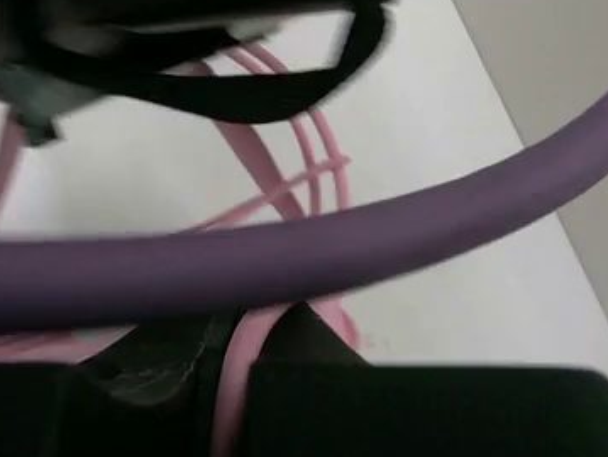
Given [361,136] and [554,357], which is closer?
[361,136]

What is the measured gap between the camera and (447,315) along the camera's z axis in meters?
0.60

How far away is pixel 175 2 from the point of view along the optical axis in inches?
3.90

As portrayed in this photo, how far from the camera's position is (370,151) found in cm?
60.0

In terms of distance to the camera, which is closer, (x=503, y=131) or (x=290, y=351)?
(x=290, y=351)

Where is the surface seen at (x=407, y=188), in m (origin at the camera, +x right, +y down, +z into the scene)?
(0.093, -0.037, 0.611)

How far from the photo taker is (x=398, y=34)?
641 mm

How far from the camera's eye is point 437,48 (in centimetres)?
66.0

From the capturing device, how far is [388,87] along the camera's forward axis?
622 millimetres

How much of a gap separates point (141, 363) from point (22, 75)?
0.16 metres

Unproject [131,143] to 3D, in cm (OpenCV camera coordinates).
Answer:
(-13.3, -6.6, 50.3)

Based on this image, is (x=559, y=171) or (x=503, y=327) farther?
(x=503, y=327)

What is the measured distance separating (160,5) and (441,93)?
58.1 centimetres

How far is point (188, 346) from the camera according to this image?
0.09m

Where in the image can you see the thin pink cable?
(305, 165)

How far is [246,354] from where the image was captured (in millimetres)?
83

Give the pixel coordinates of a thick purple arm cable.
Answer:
[431,217]

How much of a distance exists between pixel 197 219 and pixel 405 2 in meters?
0.32
